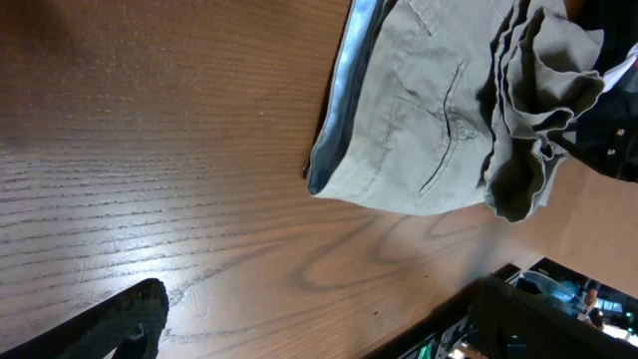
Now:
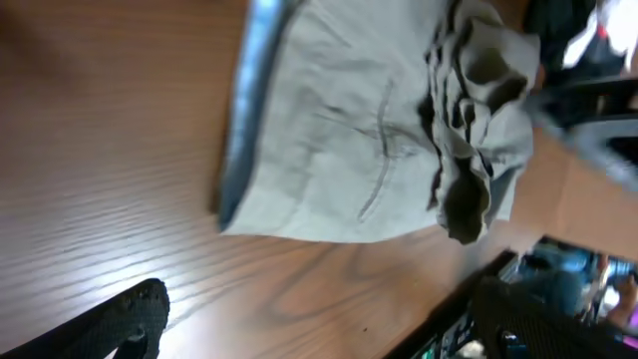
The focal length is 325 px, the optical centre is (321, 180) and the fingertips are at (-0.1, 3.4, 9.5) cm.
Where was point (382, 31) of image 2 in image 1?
[459, 24]
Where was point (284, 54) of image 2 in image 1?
[378, 41]
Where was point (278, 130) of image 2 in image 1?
[369, 108]
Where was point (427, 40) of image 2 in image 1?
[495, 31]
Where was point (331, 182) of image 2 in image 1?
[404, 157]
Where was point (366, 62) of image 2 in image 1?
[441, 50]
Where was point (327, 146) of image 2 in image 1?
[404, 124]
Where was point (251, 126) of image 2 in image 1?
[346, 103]
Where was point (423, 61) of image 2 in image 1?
[488, 50]
